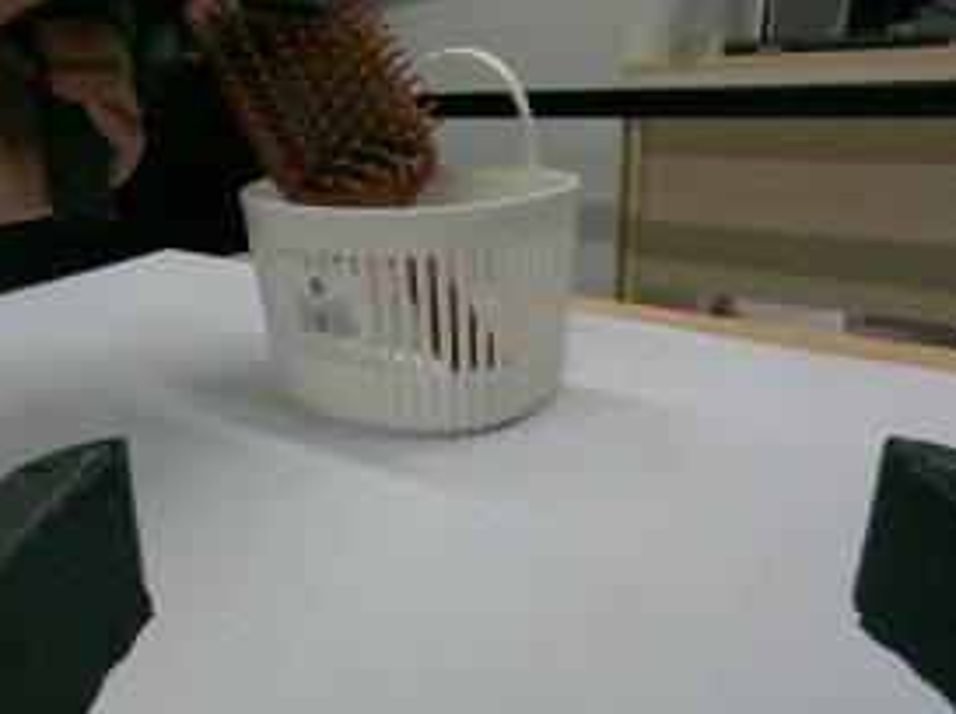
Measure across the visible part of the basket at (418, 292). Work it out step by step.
Real size ≈ 14.1 cm
Opposite edges: (261, 279), (573, 217)
Size in pixels = √((573 − 261)² + (279 − 217)²) = 318 px
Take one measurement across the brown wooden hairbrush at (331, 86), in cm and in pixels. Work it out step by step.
Real size ≈ 7.7 cm
Opposite edges: (248, 128), (398, 53)
Size in pixels = √((398 − 248)² + (128 − 53)²) = 168 px
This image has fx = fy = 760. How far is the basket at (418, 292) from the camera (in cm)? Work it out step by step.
Depth = focal length × real size / size in pixels = 760 × 14.1 / 318 = 33.7 cm
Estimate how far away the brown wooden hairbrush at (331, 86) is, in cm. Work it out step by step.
Depth = focal length × real size / size in pixels = 760 × 7.7 / 168 = 34.8 cm
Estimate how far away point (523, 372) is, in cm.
33.8
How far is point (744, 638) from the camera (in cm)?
21.8
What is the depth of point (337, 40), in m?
0.337
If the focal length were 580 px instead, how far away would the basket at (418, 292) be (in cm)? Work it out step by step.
Depth = focal length × real size / size in pixels = 580 × 14.1 / 318 = 25.7 cm
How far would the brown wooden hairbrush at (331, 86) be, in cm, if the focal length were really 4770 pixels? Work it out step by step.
Depth = focal length × real size / size in pixels = 4770 × 7.7 / 168 = 218.6 cm
